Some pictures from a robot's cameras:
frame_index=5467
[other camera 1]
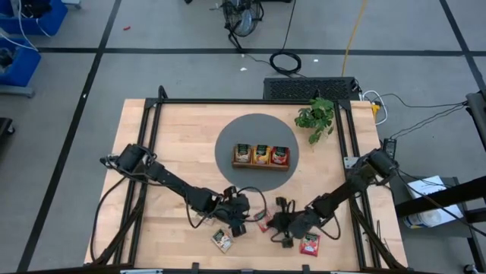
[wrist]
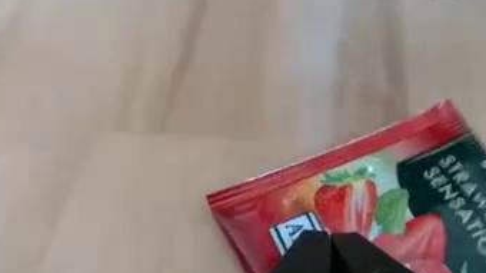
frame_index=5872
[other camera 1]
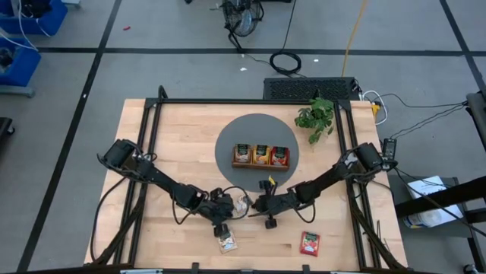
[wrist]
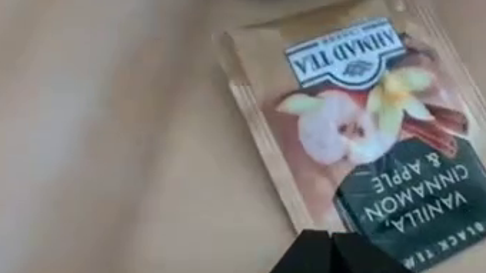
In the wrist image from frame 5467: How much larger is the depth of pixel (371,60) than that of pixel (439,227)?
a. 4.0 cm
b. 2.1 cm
a. 4.0 cm
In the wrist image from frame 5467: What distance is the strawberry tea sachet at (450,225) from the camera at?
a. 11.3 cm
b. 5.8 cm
a. 11.3 cm
